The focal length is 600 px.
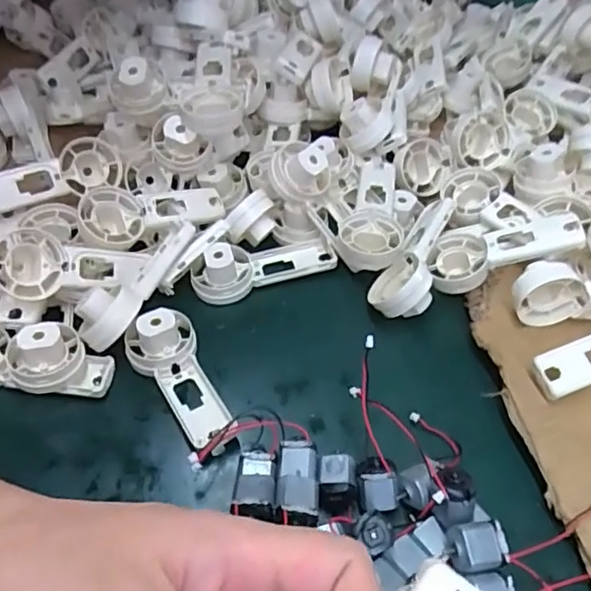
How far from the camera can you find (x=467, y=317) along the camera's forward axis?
372mm

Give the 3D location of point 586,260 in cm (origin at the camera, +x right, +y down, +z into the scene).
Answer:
(18.3, -2.2, 37.6)

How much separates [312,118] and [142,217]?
16.4 centimetres

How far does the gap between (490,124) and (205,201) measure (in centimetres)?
20.5

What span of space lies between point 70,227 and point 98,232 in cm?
4.6

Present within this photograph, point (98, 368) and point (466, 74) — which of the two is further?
point (466, 74)

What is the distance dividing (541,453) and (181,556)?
0.201 m

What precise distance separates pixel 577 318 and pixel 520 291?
42mm

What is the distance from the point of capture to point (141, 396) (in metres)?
0.333

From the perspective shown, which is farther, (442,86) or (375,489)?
(442,86)

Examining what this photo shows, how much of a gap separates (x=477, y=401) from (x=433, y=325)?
0.055 meters

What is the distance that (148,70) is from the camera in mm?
394

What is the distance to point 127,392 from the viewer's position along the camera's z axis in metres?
0.333

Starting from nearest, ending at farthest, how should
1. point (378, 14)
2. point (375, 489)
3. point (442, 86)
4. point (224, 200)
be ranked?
point (375, 489) → point (224, 200) → point (442, 86) → point (378, 14)

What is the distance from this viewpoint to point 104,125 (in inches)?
16.78

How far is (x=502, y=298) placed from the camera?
370 millimetres

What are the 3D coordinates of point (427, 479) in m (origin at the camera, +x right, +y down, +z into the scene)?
(0.063, 0.088, 0.286)

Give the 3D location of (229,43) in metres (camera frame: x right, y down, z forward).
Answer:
(-0.046, -0.176, 0.418)

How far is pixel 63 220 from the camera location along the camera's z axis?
0.395 m

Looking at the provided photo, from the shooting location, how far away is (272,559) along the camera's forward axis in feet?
0.603

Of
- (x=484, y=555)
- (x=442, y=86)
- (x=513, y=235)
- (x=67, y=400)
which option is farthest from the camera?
(x=442, y=86)

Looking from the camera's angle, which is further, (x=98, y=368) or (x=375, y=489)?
(x=98, y=368)

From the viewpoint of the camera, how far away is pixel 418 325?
0.362 m
